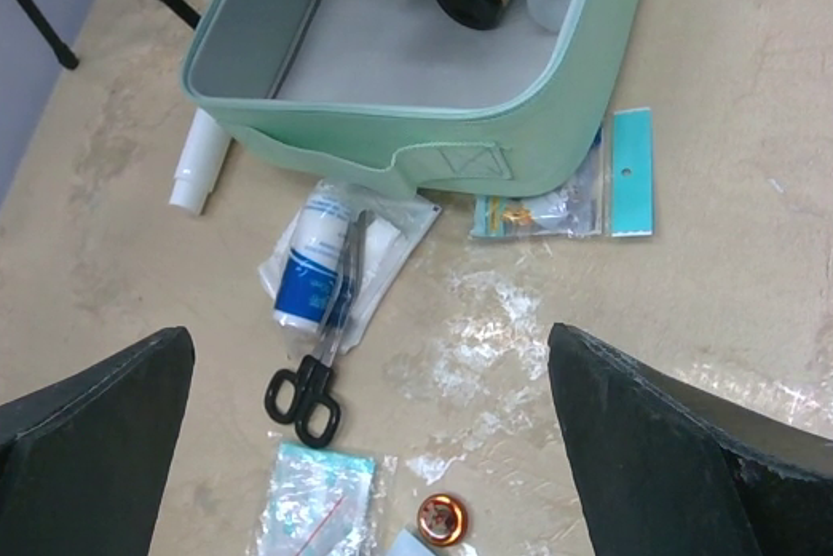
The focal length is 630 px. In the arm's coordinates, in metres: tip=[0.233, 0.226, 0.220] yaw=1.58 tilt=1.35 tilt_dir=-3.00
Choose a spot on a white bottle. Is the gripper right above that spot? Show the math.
White bottle: pixel (548, 0)
Spot straight below the gripper: (577, 451)
Gap right in the picture ≈ 0.028 m, ignoring height (the point only appears left of the landing spot because of the viewpoint)
Gap up in the picture ≈ 0.234 m
Picture right, in the arm's axes = (cos(yaw), sin(yaw)) = (cos(1.58), sin(1.58)) = (-0.009, 1.000)
Picture up, in the arm's axes = (-sin(yaw), cos(yaw)) = (-1.000, -0.009)
Move = gap right * picture right + gap up * picture up = 0.028 * (-0.009, 1.000) + 0.234 * (-1.000, -0.009) = (-0.234, 0.026) m
Goal = tip + move = (0.233, 0.226) + (-0.234, 0.026) = (-0.001, 0.252) m
Length of the move = sqrt((-0.234)^2 + 0.026^2) = 0.235 m
Lined up (within 0.02 m)? 0.235 >= 0.02, so no
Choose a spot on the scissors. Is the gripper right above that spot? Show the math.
Scissors: pixel (311, 382)
Spot straight below the gripper: (577, 451)
Gap right in the picture ≈ -0.151 m
Gap up in the picture ≈ 0.049 m
Picture right, in the arm's axes = (cos(yaw), sin(yaw)) = (cos(1.58), sin(1.58)) = (-0.009, 1.000)
Picture up, in the arm's axes = (-sin(yaw), cos(yaw)) = (-1.000, -0.009)
Move = gap right * picture right + gap up * picture up = -0.151 * (-0.009, 1.000) + 0.049 * (-1.000, -0.009) = (-0.048, -0.151) m
Goal = tip + move = (0.233, 0.226) + (-0.048, -0.151) = (0.185, 0.075) m
Length of the move = sqrt((-0.048)^2 + (-0.151)^2) = 0.158 m
Lined up (within 0.02 m)? 0.158 >= 0.02, so no
